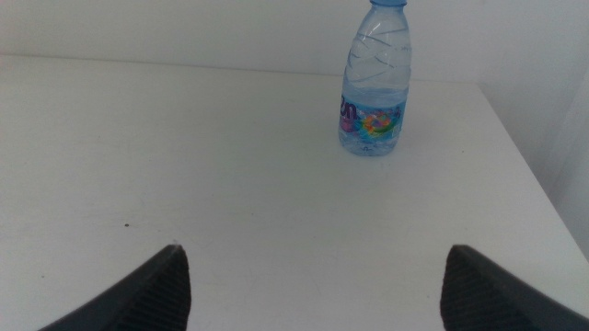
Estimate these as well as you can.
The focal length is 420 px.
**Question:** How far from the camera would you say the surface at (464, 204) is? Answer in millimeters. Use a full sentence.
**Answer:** The depth at the surface at (464, 204) is 388 millimetres.

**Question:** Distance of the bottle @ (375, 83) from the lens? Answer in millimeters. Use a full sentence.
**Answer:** From the viewpoint of this photo, the bottle @ (375, 83) is 393 millimetres away.

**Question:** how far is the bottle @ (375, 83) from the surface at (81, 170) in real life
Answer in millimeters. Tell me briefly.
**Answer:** Straight-line distance, the surface at (81, 170) to the bottle @ (375, 83): 294 millimetres.

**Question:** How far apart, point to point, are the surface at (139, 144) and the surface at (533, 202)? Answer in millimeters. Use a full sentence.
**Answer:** distance from the surface at (139, 144) to the surface at (533, 202) is roughly 397 millimetres

